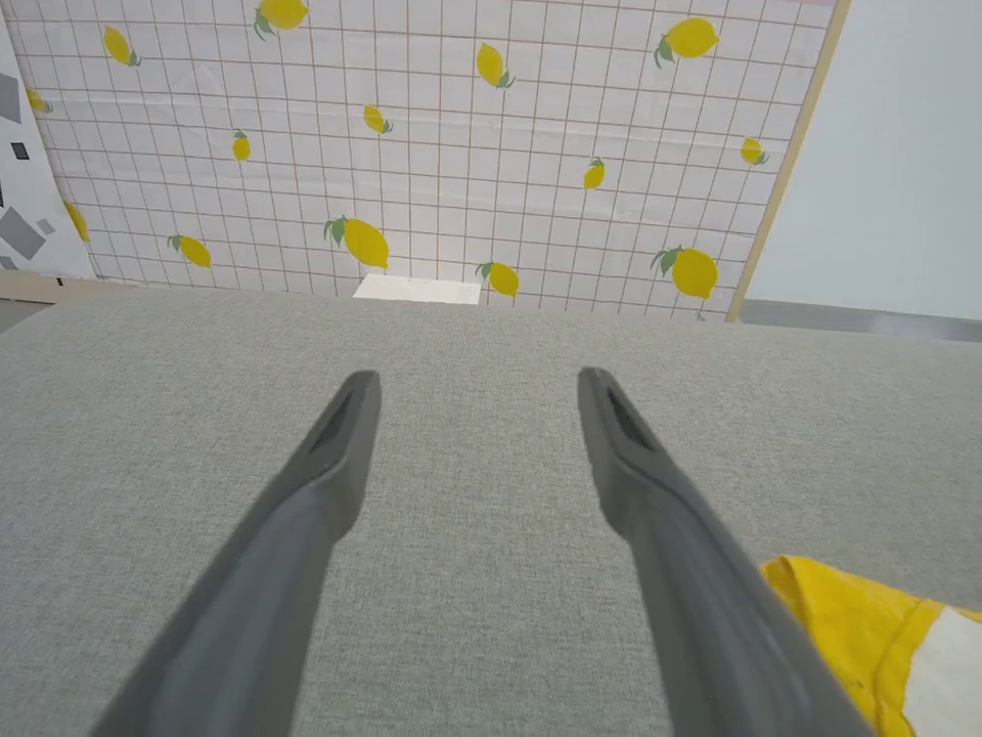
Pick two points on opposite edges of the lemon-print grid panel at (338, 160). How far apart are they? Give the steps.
Physical span ≈ 127.3 cm
Edges: (50, 160), (794, 160)
Span in pixels = 794 - 50 = 744 px
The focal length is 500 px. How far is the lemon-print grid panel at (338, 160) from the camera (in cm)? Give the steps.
Depth = focal length * physical span / span in pixels = 500 * 127.3 / 744 = 85.6 cm
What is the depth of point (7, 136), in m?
0.862
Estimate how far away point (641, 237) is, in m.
0.849
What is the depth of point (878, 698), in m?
0.159
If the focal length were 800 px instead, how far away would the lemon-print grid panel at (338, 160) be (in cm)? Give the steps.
Depth = focal length * physical span / span in pixels = 800 * 127.3 / 744 = 136.9 cm
